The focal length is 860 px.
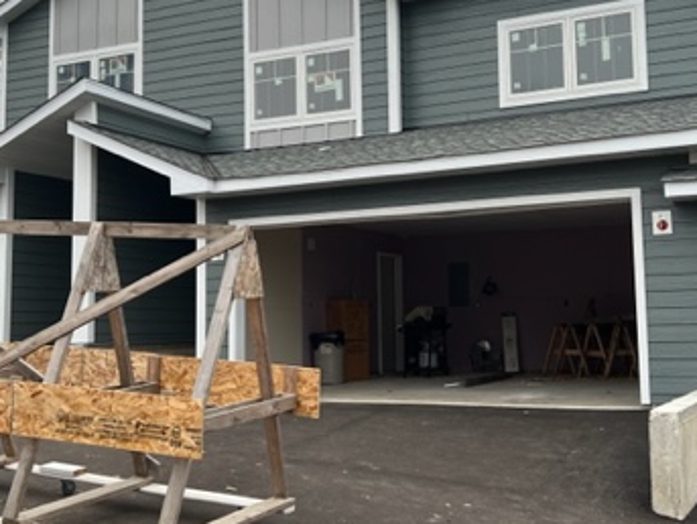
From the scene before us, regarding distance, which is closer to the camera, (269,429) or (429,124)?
(269,429)

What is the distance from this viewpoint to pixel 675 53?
9.50 metres

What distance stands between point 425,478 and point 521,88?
5.46 metres

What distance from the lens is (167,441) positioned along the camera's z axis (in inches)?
167

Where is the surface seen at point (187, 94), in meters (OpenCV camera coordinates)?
(-2.25, -2.35, 11.95)

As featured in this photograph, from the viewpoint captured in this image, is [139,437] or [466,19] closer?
[139,437]

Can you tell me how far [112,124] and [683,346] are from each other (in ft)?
22.2

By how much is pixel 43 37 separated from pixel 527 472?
1026 centimetres

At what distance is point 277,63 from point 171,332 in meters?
4.06

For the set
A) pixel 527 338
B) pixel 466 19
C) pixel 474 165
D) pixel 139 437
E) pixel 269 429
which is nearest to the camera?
pixel 139 437

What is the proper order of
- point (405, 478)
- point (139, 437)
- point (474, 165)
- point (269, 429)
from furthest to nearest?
point (474, 165), point (405, 478), point (269, 429), point (139, 437)

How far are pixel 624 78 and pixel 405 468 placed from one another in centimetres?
541

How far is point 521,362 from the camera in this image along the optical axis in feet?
46.3

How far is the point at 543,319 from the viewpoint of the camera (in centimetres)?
1415

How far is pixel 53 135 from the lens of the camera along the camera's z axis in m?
10.7

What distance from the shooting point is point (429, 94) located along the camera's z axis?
10.8 metres

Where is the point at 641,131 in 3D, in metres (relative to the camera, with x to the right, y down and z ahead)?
(2.68, -1.20, 7.80)

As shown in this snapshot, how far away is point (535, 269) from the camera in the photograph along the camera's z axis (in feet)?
46.6

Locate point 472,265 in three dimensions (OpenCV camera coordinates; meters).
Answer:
(2.12, 0.04, 14.65)

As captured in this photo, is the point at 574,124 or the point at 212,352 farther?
the point at 574,124

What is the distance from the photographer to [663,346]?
7.91 metres

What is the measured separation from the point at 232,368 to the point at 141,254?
6.68 m

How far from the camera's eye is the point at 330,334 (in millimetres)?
11946
